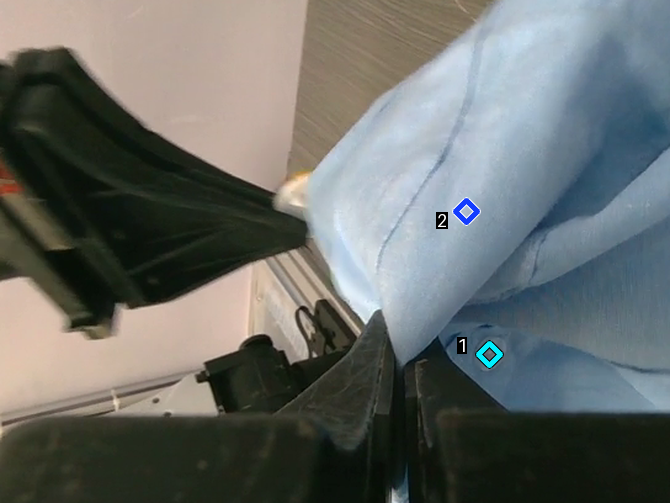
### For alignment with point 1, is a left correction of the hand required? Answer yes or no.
No.

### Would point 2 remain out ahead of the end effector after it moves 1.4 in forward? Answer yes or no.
No.

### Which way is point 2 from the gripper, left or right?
Right.

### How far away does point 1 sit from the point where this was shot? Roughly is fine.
7 in.

